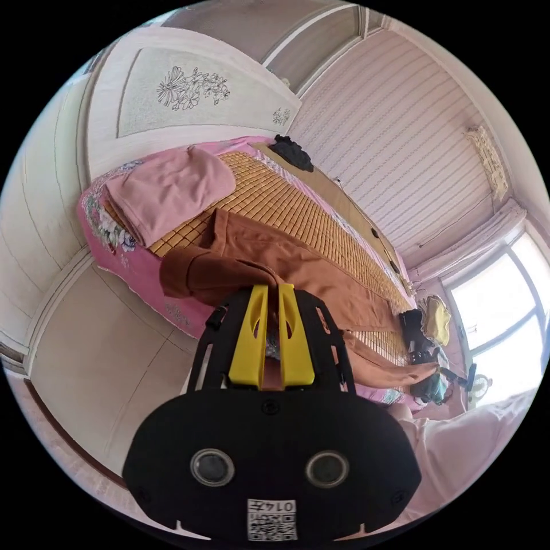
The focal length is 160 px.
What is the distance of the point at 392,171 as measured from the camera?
1399 mm

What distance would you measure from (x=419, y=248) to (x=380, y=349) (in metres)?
2.308

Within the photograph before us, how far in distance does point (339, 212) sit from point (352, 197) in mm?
982

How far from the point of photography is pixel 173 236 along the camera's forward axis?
353mm

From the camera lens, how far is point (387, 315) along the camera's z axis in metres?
0.840

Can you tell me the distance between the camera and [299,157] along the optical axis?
130.9 centimetres

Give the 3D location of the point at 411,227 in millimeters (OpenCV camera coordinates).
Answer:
(1931, -763, 1758)

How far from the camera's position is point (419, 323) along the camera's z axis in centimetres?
79.2

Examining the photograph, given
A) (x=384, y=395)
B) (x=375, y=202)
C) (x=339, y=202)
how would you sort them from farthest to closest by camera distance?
1. (x=375, y=202)
2. (x=339, y=202)
3. (x=384, y=395)

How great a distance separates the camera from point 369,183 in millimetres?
1634

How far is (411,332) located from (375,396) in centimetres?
58.7

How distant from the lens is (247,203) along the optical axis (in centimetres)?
57.6

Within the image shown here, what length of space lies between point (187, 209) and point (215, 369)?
1.392ft

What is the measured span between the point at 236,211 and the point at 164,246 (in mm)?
279

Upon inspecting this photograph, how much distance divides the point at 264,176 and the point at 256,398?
3.126 ft

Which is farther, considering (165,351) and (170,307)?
(165,351)

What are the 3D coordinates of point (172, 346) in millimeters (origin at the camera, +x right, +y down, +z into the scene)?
(-518, 327, 659)

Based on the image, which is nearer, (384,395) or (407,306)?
(384,395)

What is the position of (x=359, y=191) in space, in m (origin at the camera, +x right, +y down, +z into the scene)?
(1.075, -1.163, 1.754)

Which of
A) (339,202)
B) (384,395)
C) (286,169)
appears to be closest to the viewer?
(384,395)

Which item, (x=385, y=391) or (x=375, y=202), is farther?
(x=375, y=202)

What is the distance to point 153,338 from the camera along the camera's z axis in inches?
24.57

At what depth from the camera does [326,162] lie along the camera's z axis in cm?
164.4
